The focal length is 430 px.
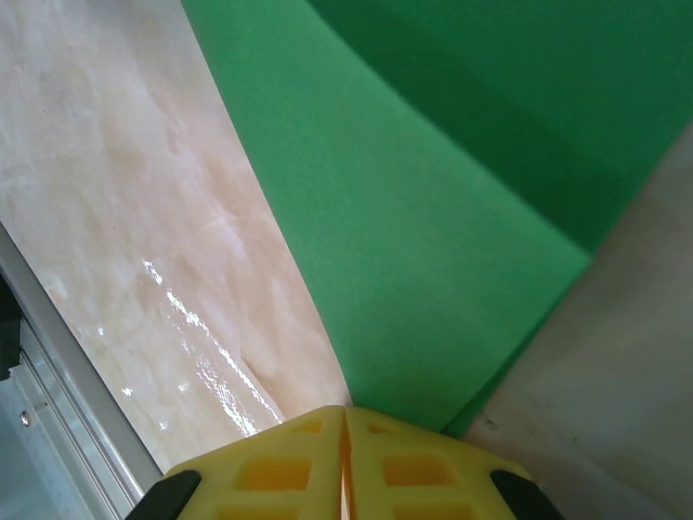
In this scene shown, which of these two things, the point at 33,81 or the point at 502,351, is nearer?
the point at 502,351

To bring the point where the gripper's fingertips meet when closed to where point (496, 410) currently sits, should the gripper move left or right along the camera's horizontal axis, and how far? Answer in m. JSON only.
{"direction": "right", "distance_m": 0.024}

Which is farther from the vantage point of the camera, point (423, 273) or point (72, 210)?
point (72, 210)

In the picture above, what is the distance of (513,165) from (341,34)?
0.037 meters

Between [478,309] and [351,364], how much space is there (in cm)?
3.1

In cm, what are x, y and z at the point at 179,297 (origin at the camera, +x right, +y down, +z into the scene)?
(-4.9, 0.9, 12.3)

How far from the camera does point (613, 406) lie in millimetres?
60

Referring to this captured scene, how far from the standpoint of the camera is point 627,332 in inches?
2.23

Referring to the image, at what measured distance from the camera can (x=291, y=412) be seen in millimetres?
103

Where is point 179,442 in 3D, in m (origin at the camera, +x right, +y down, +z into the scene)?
(-0.057, 0.061, 0.144)

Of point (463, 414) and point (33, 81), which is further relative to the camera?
point (33, 81)

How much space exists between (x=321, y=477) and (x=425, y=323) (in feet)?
0.099

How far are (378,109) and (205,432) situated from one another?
111 millimetres

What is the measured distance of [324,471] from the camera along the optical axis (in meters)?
0.064

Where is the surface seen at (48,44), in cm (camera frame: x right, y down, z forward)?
(-9.8, -7.2, 13.9)

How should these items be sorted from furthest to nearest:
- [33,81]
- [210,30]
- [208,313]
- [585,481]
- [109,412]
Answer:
[109,412]
[33,81]
[208,313]
[210,30]
[585,481]

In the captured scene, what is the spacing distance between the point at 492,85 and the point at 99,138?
0.400 ft

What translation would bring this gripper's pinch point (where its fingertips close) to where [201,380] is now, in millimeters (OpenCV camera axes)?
(-44, -1, 32)

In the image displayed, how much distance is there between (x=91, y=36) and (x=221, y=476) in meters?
0.126

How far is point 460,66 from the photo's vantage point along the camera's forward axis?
0.204 ft

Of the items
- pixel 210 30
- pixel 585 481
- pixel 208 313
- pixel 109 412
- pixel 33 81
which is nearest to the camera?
pixel 585 481

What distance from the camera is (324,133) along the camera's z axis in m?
0.080

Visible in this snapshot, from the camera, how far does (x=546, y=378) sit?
6.4 centimetres

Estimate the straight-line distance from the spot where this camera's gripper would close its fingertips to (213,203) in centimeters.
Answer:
6.1

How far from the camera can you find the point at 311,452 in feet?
0.229

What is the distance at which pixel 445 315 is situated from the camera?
0.072m

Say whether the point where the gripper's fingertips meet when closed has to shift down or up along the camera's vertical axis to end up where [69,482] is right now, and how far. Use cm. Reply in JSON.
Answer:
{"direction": "down", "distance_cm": 8.7}
